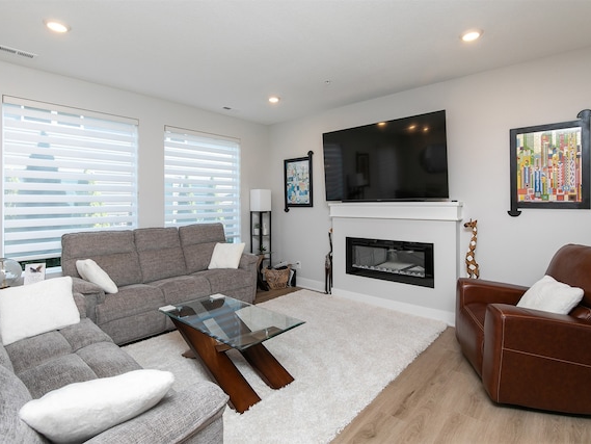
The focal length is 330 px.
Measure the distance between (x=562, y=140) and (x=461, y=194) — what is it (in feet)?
3.15

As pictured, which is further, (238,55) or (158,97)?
(158,97)

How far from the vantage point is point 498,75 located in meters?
3.31

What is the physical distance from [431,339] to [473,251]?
1.07 meters

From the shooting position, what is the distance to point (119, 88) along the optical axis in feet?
12.5

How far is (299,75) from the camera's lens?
341 centimetres

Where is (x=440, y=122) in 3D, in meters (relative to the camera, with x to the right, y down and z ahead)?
(1.51, -1.03, 3.47)

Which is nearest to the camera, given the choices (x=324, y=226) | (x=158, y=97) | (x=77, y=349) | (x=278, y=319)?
(x=77, y=349)

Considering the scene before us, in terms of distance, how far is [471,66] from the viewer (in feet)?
10.6

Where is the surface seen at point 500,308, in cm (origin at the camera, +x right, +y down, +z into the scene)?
(124, 52, 203)

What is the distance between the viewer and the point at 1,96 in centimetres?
307

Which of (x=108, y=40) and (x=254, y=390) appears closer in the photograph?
(x=254, y=390)

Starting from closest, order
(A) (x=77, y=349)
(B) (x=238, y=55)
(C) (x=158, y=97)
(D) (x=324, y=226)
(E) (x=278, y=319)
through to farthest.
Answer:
(A) (x=77, y=349)
(E) (x=278, y=319)
(B) (x=238, y=55)
(C) (x=158, y=97)
(D) (x=324, y=226)

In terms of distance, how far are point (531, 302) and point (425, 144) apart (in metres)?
1.90

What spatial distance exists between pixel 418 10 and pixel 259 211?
3.44m

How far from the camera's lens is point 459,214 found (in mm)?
3573

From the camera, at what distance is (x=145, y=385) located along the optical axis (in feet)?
3.44

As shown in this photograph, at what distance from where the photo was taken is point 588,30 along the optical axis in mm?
2581

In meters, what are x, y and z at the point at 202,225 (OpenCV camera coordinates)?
(-1.24, 0.04, 4.41)

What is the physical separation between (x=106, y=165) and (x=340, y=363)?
324cm

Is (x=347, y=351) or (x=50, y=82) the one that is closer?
(x=347, y=351)

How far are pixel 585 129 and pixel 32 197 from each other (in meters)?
5.10

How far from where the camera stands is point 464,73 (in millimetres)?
3418
